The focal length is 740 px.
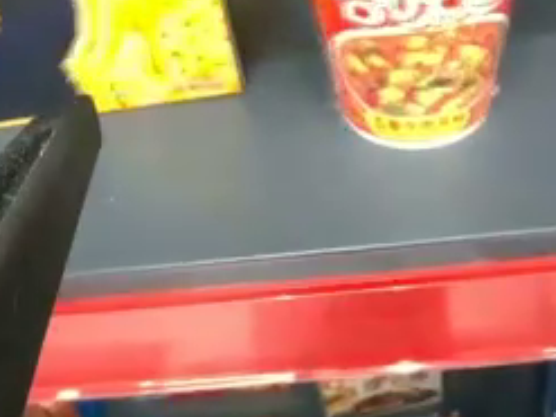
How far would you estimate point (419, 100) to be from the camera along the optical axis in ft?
0.933

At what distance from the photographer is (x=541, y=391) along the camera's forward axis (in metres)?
0.644

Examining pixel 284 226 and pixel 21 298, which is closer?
pixel 21 298

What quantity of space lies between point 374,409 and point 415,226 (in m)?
0.377

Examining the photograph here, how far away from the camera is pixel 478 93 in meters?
0.291

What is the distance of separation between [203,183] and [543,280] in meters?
0.139

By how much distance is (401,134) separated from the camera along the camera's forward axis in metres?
0.302

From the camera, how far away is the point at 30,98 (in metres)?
0.340

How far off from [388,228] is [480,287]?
40 millimetres

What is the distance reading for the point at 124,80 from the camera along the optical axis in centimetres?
33.5

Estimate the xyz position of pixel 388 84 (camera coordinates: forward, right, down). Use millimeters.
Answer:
(281, 43, -48)

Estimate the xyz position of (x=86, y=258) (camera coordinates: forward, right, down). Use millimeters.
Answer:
(286, -72, 19)

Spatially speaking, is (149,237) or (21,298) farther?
(149,237)

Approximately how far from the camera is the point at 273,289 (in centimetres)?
27.1

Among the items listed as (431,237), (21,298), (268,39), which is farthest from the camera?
(268,39)

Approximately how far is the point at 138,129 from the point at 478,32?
158mm

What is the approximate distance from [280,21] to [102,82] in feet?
0.338

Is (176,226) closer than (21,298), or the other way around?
(21,298)

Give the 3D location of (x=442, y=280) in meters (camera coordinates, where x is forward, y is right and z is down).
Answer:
(0.268, 0.061, 0.026)

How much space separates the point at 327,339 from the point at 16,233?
19.6 centimetres

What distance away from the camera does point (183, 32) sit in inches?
12.51

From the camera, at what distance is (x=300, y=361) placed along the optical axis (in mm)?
283

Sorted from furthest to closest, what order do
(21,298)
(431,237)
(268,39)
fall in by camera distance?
1. (268,39)
2. (431,237)
3. (21,298)
